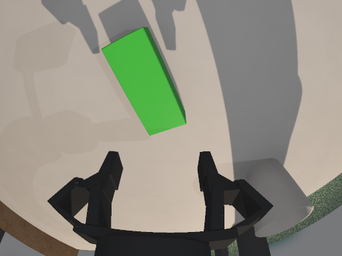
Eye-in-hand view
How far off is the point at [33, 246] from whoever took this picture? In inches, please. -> 19.0 in
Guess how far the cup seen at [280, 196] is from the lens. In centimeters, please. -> 15.0 cm
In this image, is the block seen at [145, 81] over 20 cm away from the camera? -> No
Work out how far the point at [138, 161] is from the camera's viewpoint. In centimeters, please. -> 21.6 cm
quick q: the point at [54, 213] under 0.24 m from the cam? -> No
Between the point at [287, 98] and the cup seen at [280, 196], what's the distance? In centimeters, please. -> 11.4 cm
